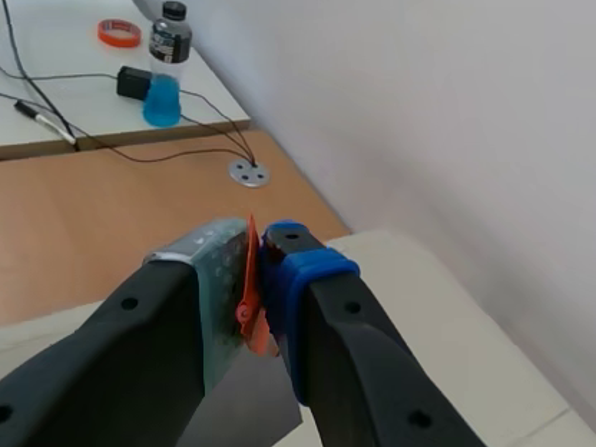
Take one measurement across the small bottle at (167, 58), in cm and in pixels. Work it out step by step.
Physical size ~ 22.6 cm
Edges: (158, 127), (176, 2)
Size in the image = sqrt((176 - 158)**2 + (127 - 2)**2) = 126 px
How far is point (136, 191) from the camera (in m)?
0.901
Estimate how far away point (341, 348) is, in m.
0.081
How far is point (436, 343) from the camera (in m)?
0.553
